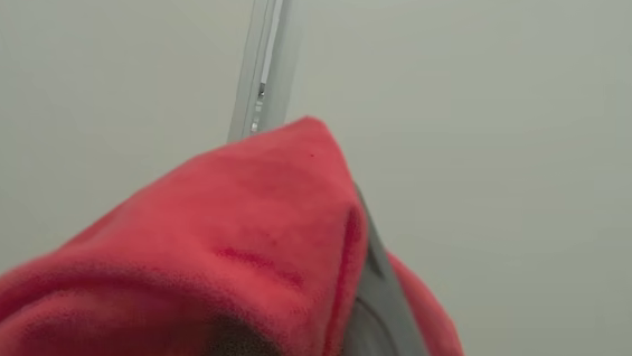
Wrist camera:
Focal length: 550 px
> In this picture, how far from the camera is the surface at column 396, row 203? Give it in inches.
About 31.9 inches.
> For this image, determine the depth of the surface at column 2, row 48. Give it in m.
About 0.608 metres.
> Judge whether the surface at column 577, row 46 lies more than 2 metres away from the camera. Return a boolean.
False
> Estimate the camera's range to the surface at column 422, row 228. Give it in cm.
About 83.5 centimetres.
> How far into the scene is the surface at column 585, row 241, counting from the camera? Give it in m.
About 0.963 metres.
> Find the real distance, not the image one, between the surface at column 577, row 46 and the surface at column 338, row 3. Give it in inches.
About 17.2 inches.
